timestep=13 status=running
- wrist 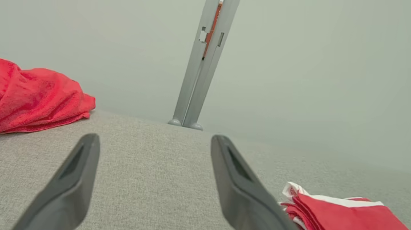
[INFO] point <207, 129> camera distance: 835 millimeters
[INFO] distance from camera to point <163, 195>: 295 millimeters
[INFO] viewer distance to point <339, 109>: 878 millimeters
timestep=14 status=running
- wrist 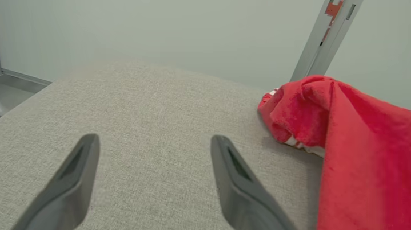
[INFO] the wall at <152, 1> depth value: 753 millimeters
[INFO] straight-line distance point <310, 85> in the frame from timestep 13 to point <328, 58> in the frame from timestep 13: 81 millimeters
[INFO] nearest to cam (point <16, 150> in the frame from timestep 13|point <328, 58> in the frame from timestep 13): point <16, 150> in the frame from timestep 13
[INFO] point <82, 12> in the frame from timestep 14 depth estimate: 784 millimeters
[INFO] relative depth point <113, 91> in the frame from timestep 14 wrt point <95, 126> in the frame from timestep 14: 78 millimeters
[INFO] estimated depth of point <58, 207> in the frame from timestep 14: 68 millimeters
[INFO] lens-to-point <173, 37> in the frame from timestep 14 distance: 792 millimeters
